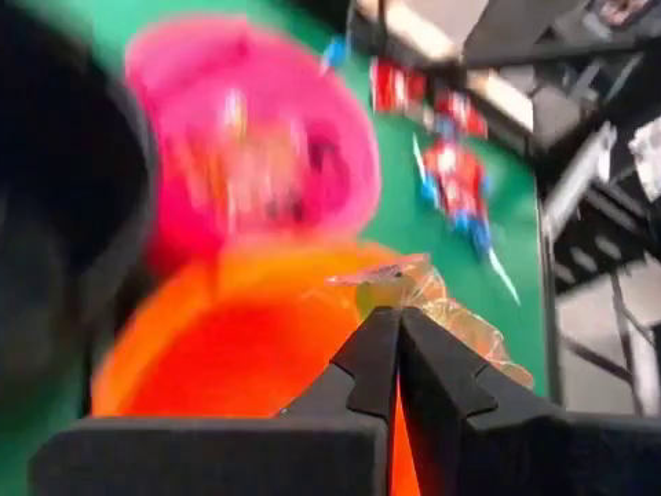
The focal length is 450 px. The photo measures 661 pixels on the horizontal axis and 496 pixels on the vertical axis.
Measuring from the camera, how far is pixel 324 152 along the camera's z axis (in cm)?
31.6

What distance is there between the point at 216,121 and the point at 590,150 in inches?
19.01

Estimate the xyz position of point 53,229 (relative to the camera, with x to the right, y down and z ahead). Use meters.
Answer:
(-0.158, -0.011, 0.263)

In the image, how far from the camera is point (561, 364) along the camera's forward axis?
43.8 centimetres

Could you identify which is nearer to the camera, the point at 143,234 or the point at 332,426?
the point at 332,426

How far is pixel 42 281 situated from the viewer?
25.6cm

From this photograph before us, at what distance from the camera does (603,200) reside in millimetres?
626

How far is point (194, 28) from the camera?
258 millimetres

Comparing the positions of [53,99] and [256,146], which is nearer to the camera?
[53,99]

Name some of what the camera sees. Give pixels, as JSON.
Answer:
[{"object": "clear-wrapped yellowish candy", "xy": [428, 295]}]

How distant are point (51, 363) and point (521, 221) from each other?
0.485 metres

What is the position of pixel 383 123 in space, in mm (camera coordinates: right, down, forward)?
(59, -138, 494)

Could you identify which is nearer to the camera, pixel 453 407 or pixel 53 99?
pixel 453 407

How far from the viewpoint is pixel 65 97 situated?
21.0 cm

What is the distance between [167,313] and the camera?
0.156 m

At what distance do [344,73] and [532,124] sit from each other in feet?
1.041

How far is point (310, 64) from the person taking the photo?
305mm

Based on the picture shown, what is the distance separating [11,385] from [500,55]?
0.552 m
